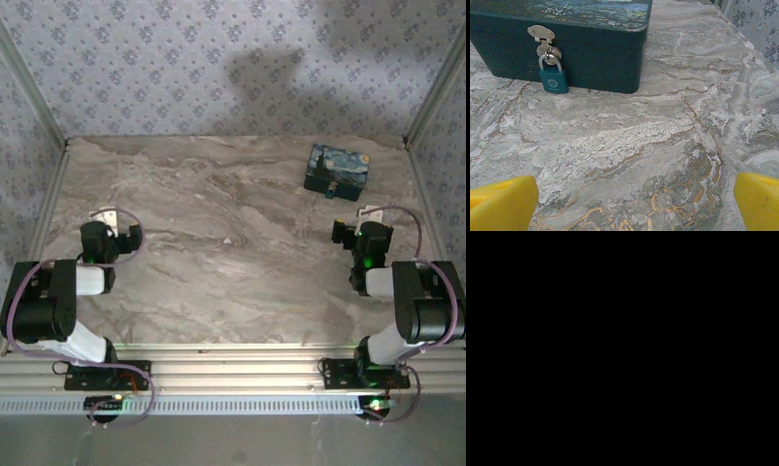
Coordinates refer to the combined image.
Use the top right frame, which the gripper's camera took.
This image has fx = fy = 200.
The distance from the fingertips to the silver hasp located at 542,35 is 0.145 meters.
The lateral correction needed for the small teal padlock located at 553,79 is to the left.
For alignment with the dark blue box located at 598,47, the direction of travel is left.
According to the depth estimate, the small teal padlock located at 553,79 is 0.194 meters from the camera.
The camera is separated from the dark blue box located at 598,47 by 0.172 meters.
